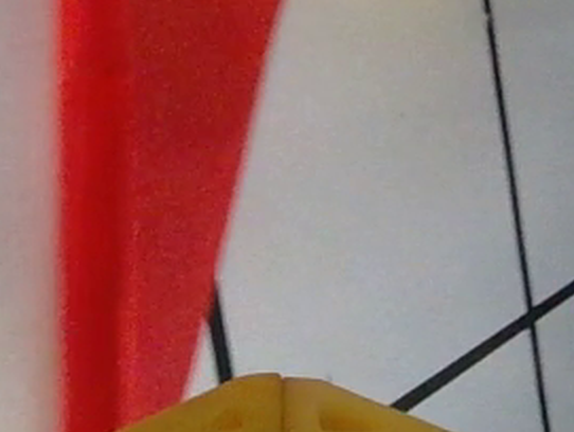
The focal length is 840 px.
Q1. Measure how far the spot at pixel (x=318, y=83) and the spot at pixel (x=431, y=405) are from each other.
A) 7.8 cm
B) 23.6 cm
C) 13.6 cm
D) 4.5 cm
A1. A

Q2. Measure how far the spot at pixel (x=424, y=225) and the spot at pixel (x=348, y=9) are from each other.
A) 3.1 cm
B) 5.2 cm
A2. B

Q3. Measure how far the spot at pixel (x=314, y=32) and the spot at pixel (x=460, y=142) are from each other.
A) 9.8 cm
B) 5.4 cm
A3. B

